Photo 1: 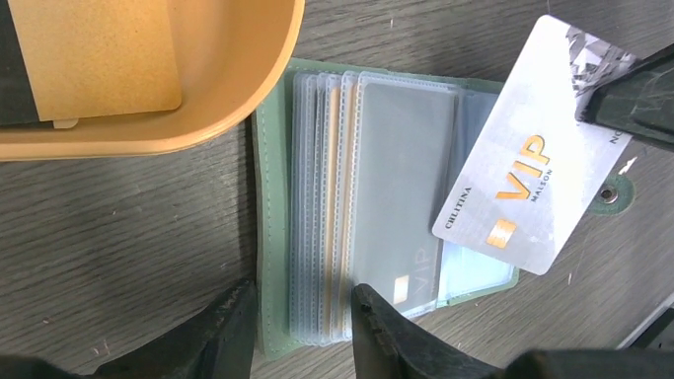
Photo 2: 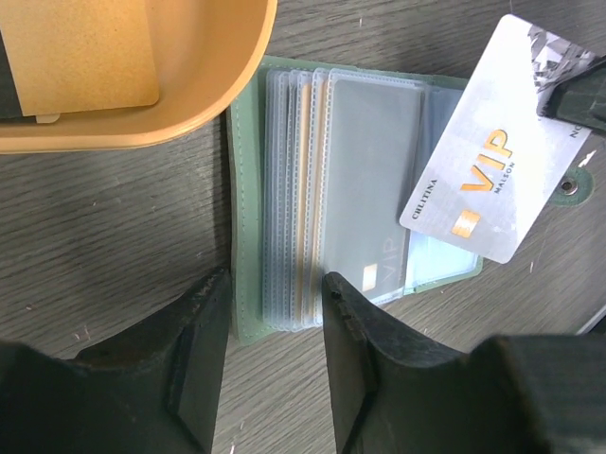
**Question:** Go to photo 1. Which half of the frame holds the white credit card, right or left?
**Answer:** right

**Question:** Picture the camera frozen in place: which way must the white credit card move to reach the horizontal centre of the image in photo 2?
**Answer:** left

